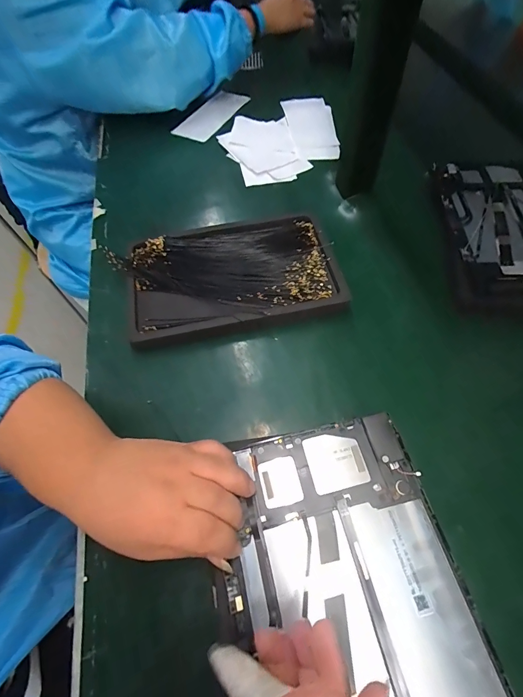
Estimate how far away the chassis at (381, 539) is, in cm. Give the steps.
Endpoints: (219, 633), (485, 633)
Physical span ~ 16.5 cm
Span in pixels = 485 - 219 = 266 px
Focal length ~ 340 px
Distance from the camera = focal length * physical span / span in pixels = 340 * 16.5 / 266 = 21.1 cm
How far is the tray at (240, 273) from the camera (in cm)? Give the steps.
Endpoints: (128, 299), (336, 261)
Physical span ~ 25.5 cm
Span in pixels = sqrt((336 - 128)**2 + (299 - 261)**2) = 211 px
Distance from the camera = focal length * physical span / span in pixels = 340 * 25.5 / 211 = 41.1 cm
